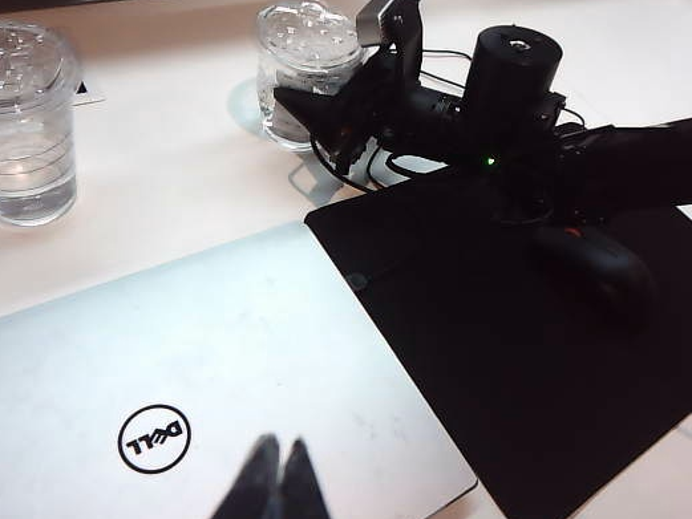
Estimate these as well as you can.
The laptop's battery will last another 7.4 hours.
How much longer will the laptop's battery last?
The laptop's battery will last another 7.4 hours.
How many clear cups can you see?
Two
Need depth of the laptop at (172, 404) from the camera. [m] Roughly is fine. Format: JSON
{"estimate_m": 0.37}
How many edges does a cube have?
Twelve edges
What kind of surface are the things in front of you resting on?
A white tabletop
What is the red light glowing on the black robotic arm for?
The small light glowing on the black arm is green, not red, and its purpose isn't clear from the photo.
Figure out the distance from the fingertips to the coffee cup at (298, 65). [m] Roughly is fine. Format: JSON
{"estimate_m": 0.42}
